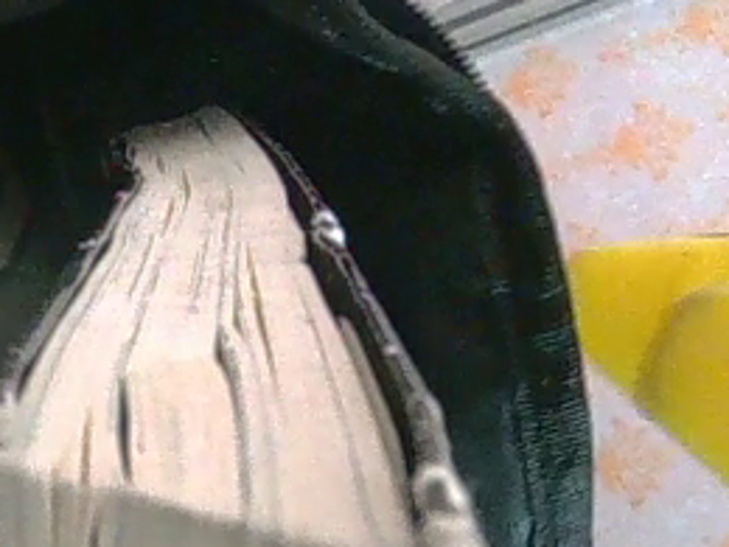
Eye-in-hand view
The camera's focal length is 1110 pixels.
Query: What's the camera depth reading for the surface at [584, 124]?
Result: 807 mm.
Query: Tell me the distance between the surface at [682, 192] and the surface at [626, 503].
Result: 209 mm.
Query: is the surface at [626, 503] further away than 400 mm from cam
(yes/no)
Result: Yes.
